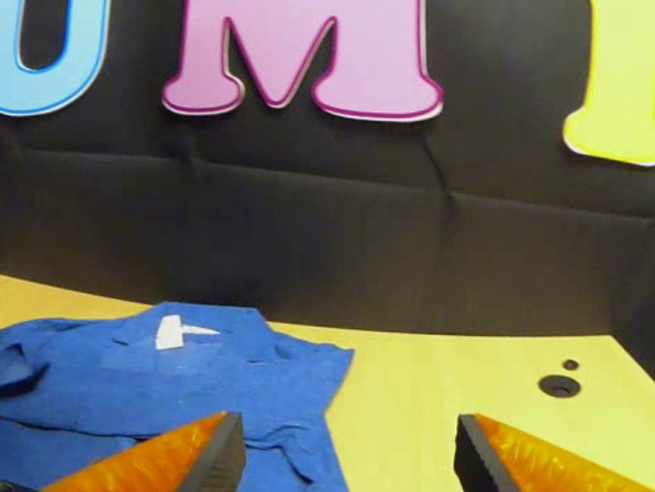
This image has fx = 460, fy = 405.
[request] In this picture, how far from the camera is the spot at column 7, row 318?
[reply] 536 millimeters.
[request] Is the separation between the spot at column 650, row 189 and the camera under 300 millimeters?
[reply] No.
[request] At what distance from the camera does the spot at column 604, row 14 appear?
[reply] 398 millimeters.
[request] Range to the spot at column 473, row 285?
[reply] 562 millimeters.
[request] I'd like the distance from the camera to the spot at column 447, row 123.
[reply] 484 millimeters.
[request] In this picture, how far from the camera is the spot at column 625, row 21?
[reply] 395 millimeters.
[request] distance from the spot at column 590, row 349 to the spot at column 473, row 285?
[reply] 198 millimeters.
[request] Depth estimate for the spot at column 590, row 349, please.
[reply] 515 millimeters.
